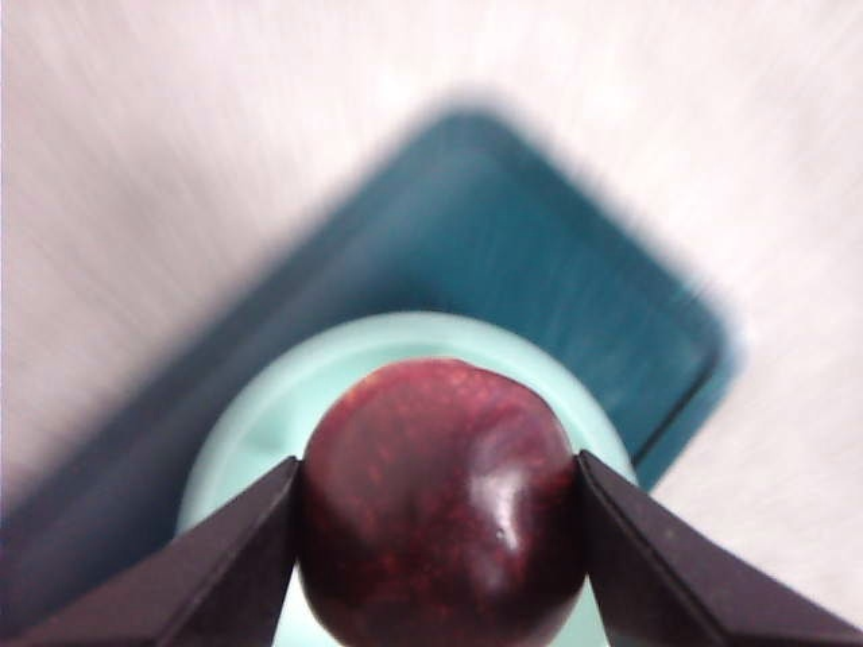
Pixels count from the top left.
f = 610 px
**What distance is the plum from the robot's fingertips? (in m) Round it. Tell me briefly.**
Looks like 0.03m.

